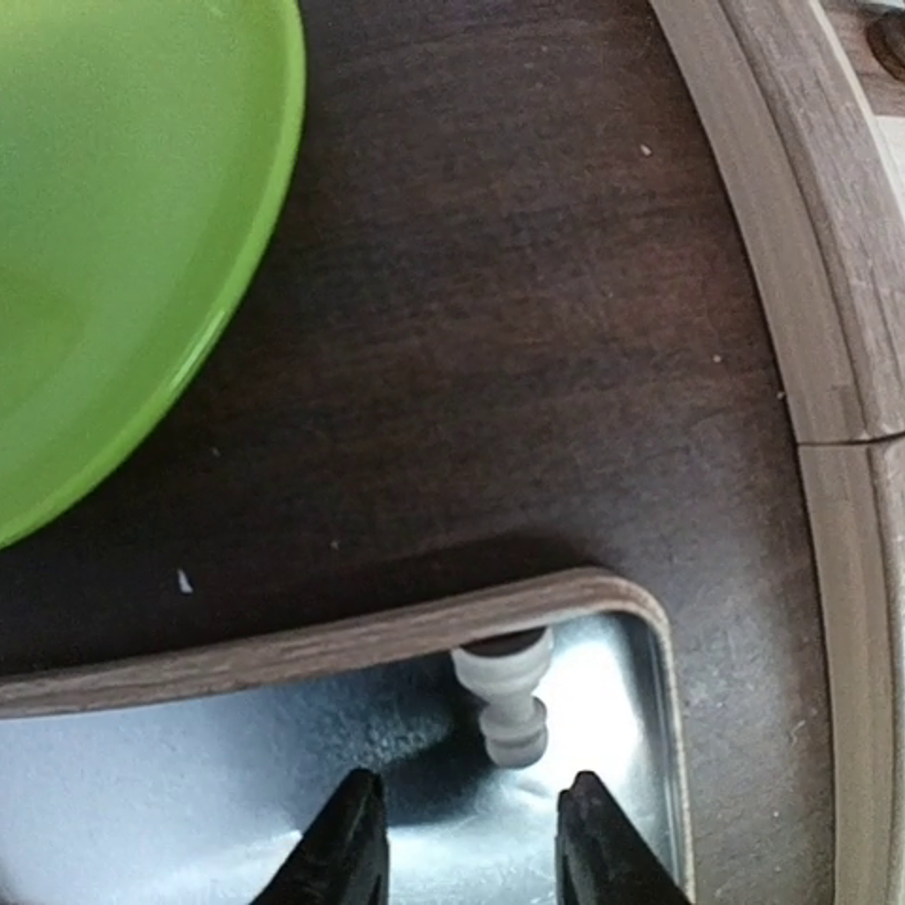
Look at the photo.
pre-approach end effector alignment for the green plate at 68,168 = left 3.0 in, then up 3.9 in
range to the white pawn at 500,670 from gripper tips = 0.9 in
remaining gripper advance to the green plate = 1.8 in
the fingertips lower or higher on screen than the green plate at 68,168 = lower
